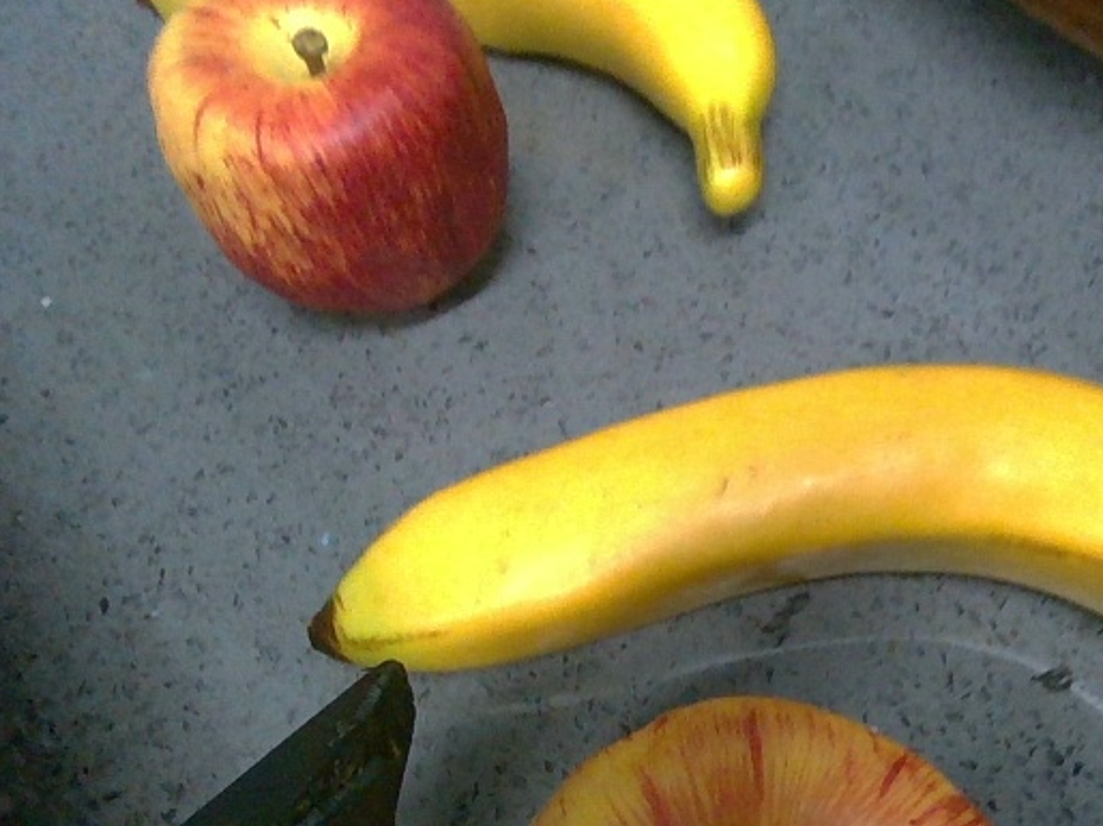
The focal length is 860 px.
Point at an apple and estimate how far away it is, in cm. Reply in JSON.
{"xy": [331, 119], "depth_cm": 15.7}
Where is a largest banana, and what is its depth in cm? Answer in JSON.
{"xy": [1056, 483], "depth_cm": 14.4}
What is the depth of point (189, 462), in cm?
19.0
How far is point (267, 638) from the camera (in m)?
0.17
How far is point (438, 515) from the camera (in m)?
0.15
